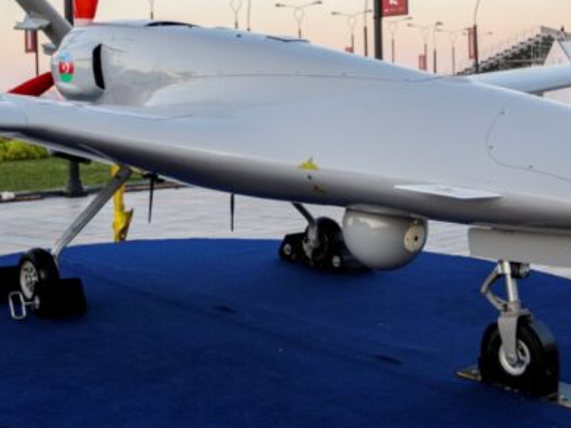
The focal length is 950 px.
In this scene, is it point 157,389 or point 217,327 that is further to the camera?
point 217,327

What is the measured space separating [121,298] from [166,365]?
2.79m

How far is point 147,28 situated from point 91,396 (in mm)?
4202

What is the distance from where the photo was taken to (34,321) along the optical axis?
32.2ft

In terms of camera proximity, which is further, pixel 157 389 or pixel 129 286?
pixel 129 286

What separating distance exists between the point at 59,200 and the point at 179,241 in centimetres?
1658

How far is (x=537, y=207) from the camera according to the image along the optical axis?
20.9 feet

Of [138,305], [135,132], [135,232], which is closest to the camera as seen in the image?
[135,132]

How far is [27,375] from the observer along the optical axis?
25.3 ft

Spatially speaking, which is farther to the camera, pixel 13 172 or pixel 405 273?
pixel 13 172

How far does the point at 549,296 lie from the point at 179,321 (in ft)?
13.0

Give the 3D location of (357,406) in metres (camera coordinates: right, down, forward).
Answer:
(0.51, 1.36, 6.95)

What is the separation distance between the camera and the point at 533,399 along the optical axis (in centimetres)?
705

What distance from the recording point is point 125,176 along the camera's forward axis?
11.6m

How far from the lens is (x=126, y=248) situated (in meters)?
13.5

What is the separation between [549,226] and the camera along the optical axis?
6.46 meters

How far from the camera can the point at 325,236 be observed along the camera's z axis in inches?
482

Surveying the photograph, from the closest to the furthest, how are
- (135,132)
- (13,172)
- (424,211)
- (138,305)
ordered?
(424,211) < (135,132) < (138,305) < (13,172)

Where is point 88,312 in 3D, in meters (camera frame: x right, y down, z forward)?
(-2.06, 1.02, 10.10)

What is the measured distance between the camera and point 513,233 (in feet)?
22.1

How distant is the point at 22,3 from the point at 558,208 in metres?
11.6

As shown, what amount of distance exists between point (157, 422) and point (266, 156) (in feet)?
7.25

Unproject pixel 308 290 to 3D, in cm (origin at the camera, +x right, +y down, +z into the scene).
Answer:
(26, 86, 1102)
